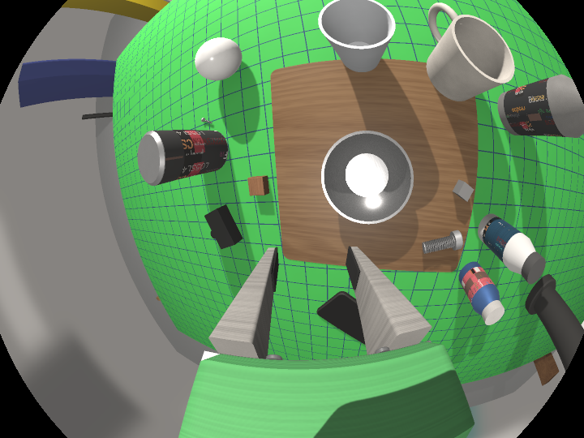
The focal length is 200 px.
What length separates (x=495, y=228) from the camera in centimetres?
14.4

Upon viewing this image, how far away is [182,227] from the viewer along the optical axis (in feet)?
1.216

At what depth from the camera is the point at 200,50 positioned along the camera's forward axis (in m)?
0.164

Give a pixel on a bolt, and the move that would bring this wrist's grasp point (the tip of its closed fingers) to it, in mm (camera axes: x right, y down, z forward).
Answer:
[444, 242], offset (177, 5, 64)

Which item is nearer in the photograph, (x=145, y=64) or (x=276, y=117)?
(x=276, y=117)

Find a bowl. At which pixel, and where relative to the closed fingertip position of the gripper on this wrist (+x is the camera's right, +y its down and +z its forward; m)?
[367,177], offset (0.075, -0.074, 0.090)

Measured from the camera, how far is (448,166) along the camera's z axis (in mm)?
177

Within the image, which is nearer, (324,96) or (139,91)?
(324,96)

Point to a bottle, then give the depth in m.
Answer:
(502,247), 0.123 m

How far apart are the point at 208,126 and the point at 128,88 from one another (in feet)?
1.261

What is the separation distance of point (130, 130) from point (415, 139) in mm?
608

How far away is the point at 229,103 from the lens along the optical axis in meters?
0.246

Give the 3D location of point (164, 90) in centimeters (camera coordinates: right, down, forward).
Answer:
(-26.2, -26.3, 27.8)

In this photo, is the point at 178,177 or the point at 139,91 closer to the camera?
the point at 178,177

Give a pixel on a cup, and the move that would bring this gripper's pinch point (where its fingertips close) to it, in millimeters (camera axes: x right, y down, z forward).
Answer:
(358,32), offset (61, -236, 13)

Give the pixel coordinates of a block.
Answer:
(258, 185)

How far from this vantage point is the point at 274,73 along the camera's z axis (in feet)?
0.689

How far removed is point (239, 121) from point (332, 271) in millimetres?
259

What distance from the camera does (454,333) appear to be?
0.772 feet

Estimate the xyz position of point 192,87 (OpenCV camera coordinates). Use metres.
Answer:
(-0.174, -0.230, 0.256)

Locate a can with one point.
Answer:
(180, 154)

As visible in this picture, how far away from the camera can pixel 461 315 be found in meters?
0.222

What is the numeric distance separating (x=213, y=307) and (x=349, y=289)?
34.8cm
